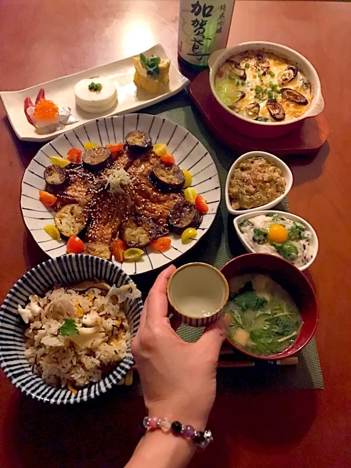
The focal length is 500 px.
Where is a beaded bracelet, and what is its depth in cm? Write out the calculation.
Pixel: (177, 430)
Edges: (143, 420), (212, 439)
Size in pixels = sqrt((212 - 143)^2 + (439 - 420)^2) = 72 px
Actual size: about 6.1 cm
Depth = focal length * actual size / size in pixels = 500 * 6.1 / 72 = 42.4 cm
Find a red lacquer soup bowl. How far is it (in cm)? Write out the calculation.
Pixel: (289, 284)
Edges: (252, 253), (310, 339)
Size in pixels = sqrt((310 - 252)^2 + (339 - 253)^2) = 104 px
Actual size: about 11.0 cm
Depth = focal length * actual size / size in pixels = 500 * 11.0 / 104 = 52.9 cm
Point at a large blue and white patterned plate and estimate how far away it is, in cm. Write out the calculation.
Pixel: (115, 134)
Edges: (22, 189), (216, 169)
Size in pixels = sqrt((216 - 22)^2 + (189 - 169)^2) = 195 px
Actual size: about 25.9 cm
Depth = focal length * actual size / size in pixels = 500 * 25.9 / 195 = 66.4 cm
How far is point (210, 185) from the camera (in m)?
0.646
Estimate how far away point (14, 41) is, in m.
0.826
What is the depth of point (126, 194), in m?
0.638
